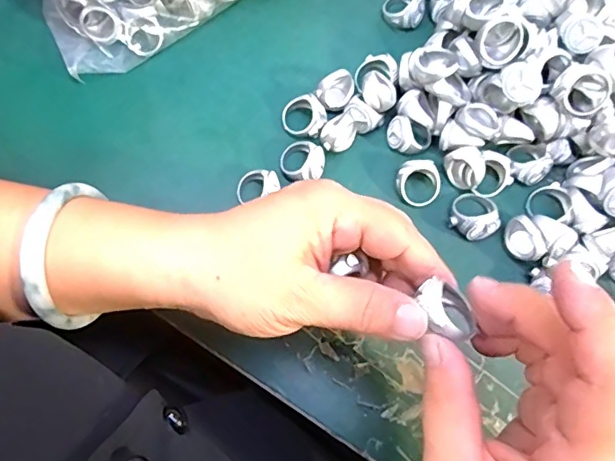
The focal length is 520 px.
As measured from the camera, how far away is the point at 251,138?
0.32 metres

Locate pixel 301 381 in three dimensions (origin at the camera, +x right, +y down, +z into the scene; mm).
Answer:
(-3, 81, 282)

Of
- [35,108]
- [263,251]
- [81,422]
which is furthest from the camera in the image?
[35,108]

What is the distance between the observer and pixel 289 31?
348mm

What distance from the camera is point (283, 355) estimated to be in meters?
0.28

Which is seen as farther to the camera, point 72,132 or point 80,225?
point 72,132

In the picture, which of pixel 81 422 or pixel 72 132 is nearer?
pixel 81 422

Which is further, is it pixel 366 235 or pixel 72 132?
pixel 72 132

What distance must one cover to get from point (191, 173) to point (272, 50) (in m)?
0.10

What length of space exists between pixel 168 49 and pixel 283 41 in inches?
2.96

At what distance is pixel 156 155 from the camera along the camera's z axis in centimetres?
31.4

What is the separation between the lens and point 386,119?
325 mm

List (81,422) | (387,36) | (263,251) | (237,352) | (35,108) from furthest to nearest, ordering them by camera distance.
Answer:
(387,36), (35,108), (237,352), (263,251), (81,422)

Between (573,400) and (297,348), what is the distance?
0.480 ft

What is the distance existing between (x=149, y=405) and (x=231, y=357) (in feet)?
0.27

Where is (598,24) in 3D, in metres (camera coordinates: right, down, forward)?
(0.162, -0.115, 0.301)

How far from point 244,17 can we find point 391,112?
119 mm

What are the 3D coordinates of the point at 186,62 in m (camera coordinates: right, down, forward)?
(-0.078, -0.108, 0.332)

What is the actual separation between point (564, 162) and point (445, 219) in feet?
0.27

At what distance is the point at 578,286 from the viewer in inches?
6.86

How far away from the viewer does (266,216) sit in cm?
21.5

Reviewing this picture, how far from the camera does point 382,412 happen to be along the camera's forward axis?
0.28 meters

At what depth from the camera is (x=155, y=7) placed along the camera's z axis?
0.32 m
